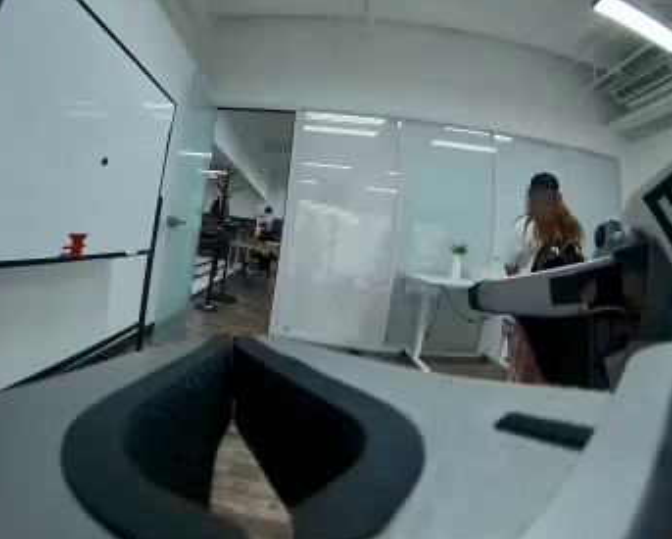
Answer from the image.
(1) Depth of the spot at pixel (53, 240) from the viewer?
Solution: 0.67 meters
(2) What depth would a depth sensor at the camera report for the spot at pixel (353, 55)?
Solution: 2.75 meters
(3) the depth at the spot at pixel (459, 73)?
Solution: 2.94 meters
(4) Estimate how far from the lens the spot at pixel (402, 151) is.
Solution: 2.99 meters
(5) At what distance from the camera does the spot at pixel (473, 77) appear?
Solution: 2.97 meters
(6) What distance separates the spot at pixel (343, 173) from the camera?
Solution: 2.94 meters
